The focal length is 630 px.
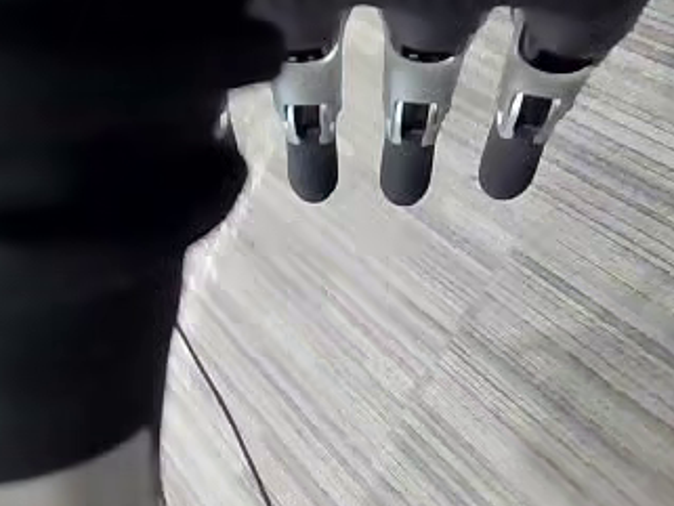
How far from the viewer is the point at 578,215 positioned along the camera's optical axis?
599 millimetres

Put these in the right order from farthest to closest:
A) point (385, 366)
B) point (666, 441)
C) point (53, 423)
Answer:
point (385, 366) > point (666, 441) > point (53, 423)

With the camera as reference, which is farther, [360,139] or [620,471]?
[360,139]

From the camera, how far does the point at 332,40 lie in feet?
0.44

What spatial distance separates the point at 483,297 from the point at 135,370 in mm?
594

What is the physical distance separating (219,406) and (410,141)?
70.4cm

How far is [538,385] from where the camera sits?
0.59 metres

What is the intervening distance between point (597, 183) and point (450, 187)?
0.468 ft

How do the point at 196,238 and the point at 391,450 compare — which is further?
the point at 391,450

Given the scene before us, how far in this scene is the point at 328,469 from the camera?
698 mm

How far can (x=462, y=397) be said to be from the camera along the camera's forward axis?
62.6 cm

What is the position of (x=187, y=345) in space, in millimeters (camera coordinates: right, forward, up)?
(-207, 860, -128)

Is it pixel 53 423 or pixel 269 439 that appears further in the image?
pixel 269 439

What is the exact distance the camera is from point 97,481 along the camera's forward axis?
66 millimetres

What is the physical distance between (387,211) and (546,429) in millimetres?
284

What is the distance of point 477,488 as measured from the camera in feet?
1.97

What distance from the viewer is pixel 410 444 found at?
64.8 centimetres

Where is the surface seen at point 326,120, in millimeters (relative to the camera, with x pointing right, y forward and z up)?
(-3, 164, 33)

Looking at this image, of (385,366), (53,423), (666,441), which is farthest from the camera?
(385,366)

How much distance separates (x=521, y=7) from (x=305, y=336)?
0.67m

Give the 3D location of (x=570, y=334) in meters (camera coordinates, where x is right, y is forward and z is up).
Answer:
(0.212, 0.583, -0.075)

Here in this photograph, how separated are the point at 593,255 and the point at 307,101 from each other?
1.620ft

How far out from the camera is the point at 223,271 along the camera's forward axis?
0.84 m
